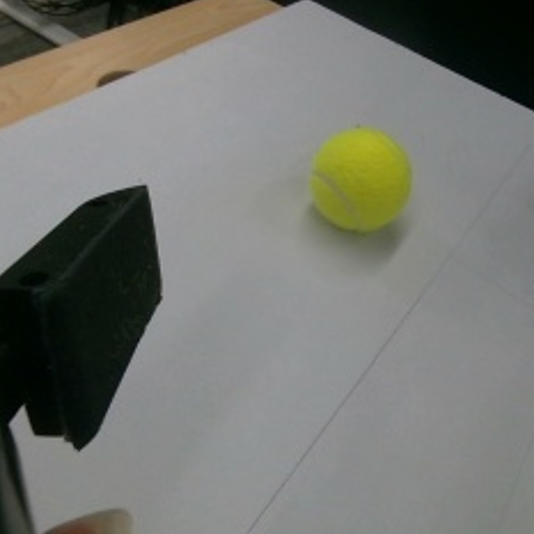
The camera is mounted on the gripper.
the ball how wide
roughly 6.3 centimetres
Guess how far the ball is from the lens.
roughly 29.6 centimetres
